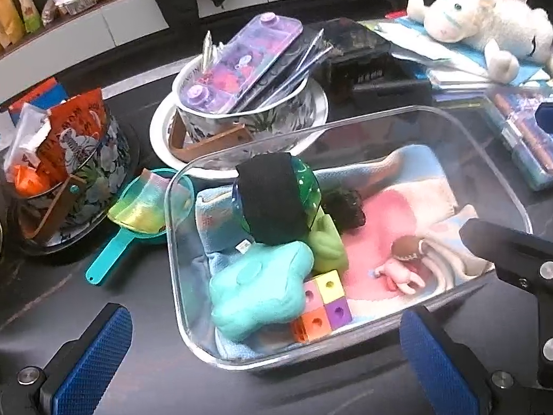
> Let's figure out how wide the teal toy at (256,291) is.
A: 44 millimeters
B: 20 millimeters
C: 30 millimeters
D: 66 millimeters
D
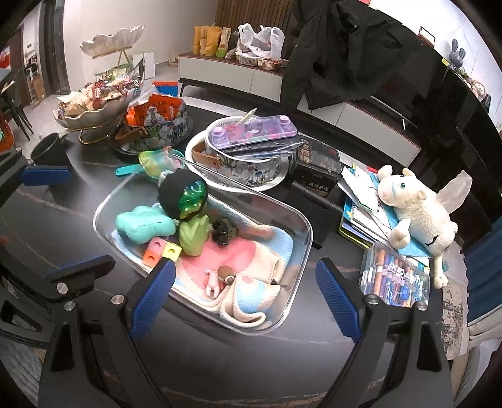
> Let's figure out how wide the small figurine at (225,231) is.
A: 35 millimeters
B: 50 millimeters
A
